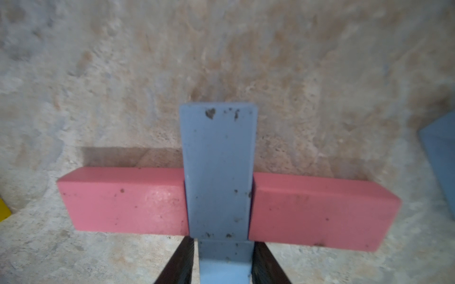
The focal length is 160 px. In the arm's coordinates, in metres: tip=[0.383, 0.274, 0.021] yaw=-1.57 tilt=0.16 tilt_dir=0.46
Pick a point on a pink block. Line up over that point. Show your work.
Pink block: pixel (114, 199)
Where the gripper would land: (221, 241)
Error right in the image: about -0.050 m
Error up in the image: about 0.034 m
Image right, in the arm's axes = (cos(yaw), sin(yaw)) = (cos(-1.57), sin(-1.57)) = (0.001, -1.000)
Image up, in the arm's axes = (-sin(yaw), cos(yaw)) = (1.000, 0.001)
Move = error right * image right + error up * image up = -0.050 * (0.001, -1.000) + 0.034 * (1.000, 0.001) = (0.034, 0.050) m
Target = tip + move = (0.383, 0.274) + (0.034, 0.050) = (0.417, 0.324) m
Distance to move = sqrt(0.034^2 + 0.050^2) = 0.060 m
Lined up before moving (within 0.02 m)? 0.060 >= 0.02, so no
